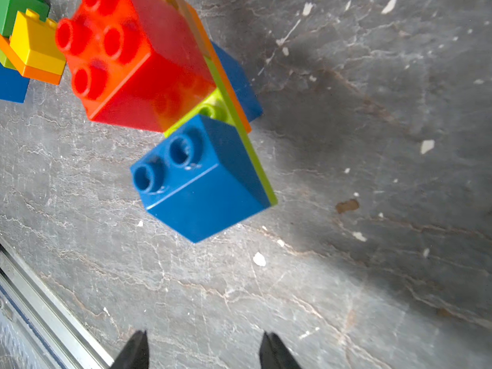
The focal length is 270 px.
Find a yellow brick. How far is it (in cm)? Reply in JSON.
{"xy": [33, 36], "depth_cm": 21.8}
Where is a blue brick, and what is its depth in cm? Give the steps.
Location: (199, 188)
Edge pixels: (172, 133), (221, 230)
Apparent span = √((221 − 172)² + (230 − 133)²) = 109 px
Actual span ≈ 3.6 cm
Depth = focal length × actual span ÷ apparent span = 270 × 3.6 ÷ 109 = 8.9 cm
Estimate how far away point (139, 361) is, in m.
0.08
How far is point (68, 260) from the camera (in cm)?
26.6
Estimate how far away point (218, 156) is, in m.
0.08
